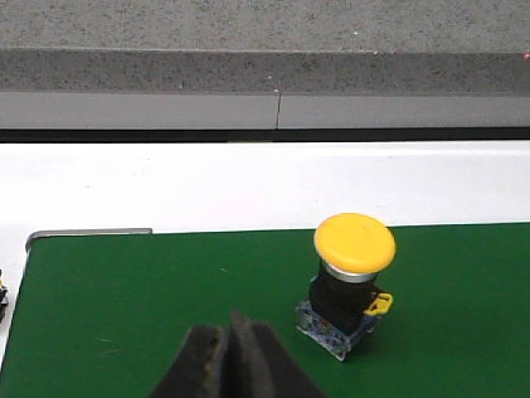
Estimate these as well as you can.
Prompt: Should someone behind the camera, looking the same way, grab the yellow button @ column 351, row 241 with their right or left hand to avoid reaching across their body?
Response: Right.

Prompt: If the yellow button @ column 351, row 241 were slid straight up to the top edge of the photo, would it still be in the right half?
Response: Yes.

